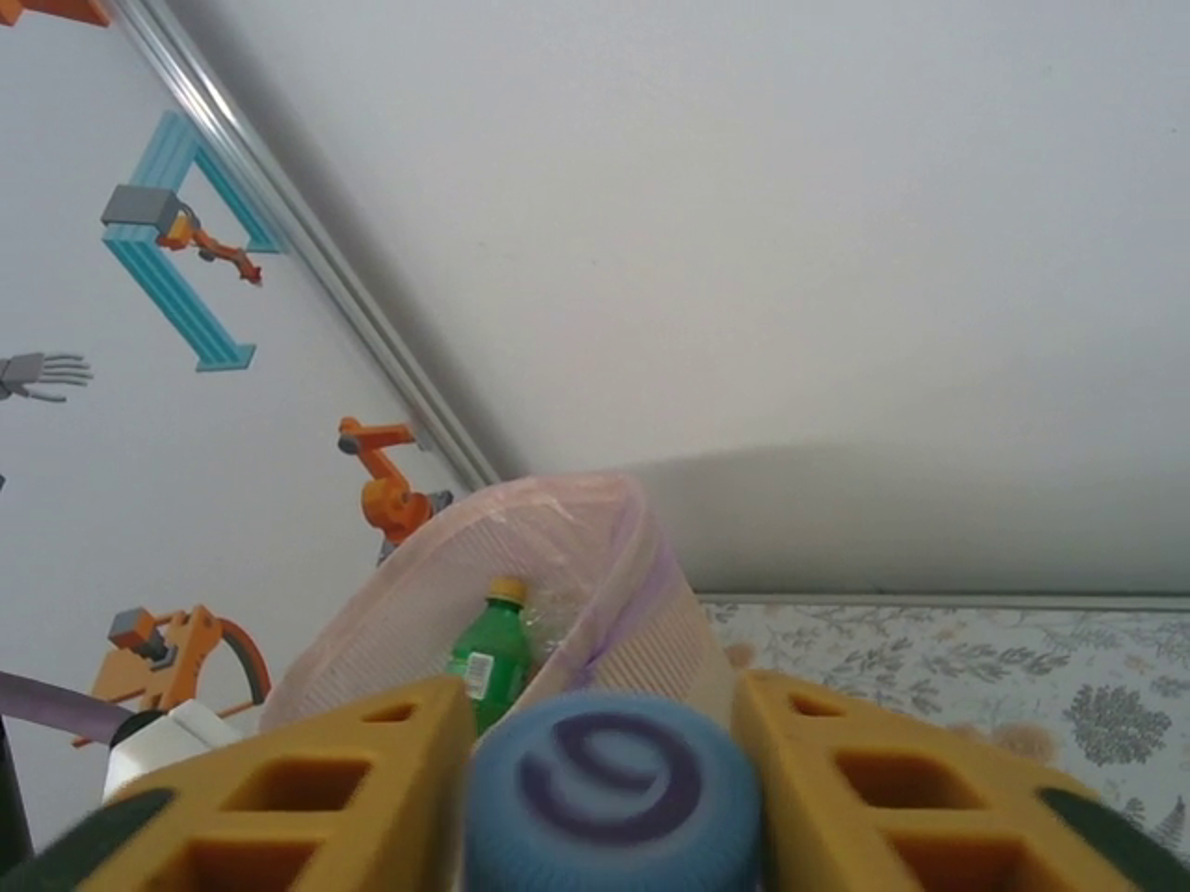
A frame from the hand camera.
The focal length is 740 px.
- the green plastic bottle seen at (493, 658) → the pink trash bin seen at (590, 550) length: 0.108 meters
